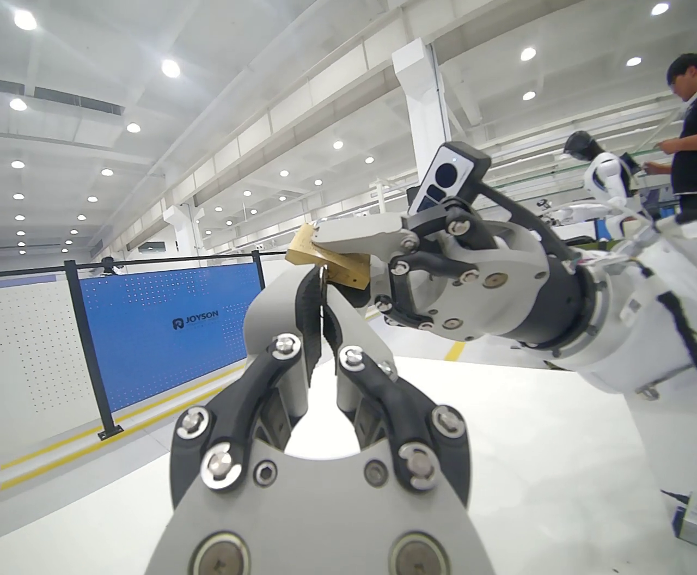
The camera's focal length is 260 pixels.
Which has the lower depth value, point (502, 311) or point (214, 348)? Point (502, 311)
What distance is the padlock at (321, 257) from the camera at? 13.5 cm
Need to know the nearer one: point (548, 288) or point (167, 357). Point (548, 288)
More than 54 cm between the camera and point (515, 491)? Nope
